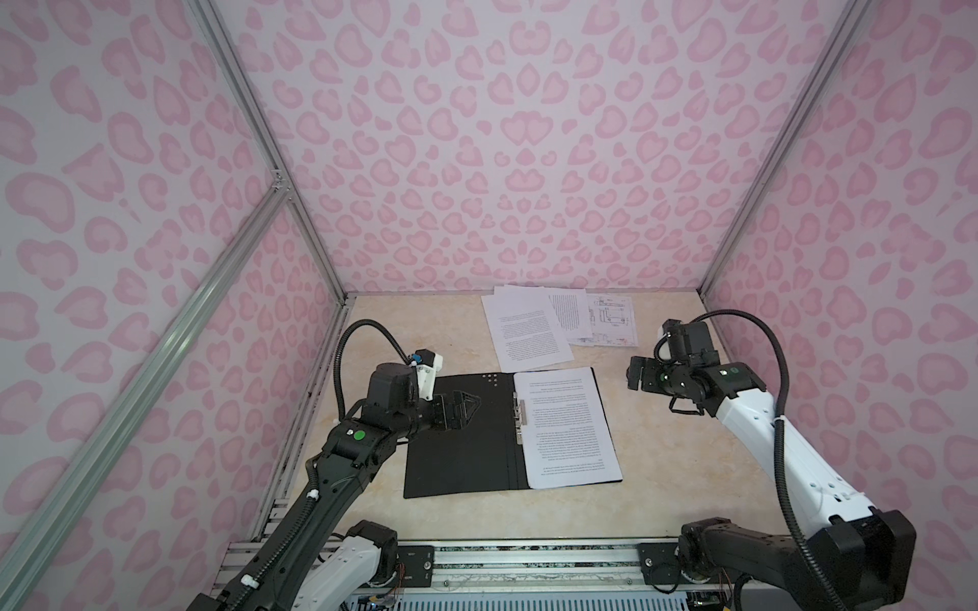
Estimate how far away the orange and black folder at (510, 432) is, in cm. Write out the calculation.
True span ≈ 30.7 cm
Edge pixels: (506, 371), (513, 493)
Apparent span = √((513 - 506)² + (493 - 371)²) = 122 px
Focal length ≈ 380 px
Depth = focal length · true span / apparent span = 380 · 30.7 / 122 = 95.6 cm
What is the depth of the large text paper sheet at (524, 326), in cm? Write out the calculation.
True span ≈ 22.0 cm
Edge pixels: (489, 335), (559, 318)
Apparent span = √((559 - 489)² + (335 - 318)²) = 72 px
Depth = focal length · true span / apparent span = 380 · 22.0 / 72 = 116.1 cm
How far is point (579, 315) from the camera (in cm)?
116.7
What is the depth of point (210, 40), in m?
0.719
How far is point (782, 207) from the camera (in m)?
0.937
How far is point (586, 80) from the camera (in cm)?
81.8
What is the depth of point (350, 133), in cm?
88.6
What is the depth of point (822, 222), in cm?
82.2
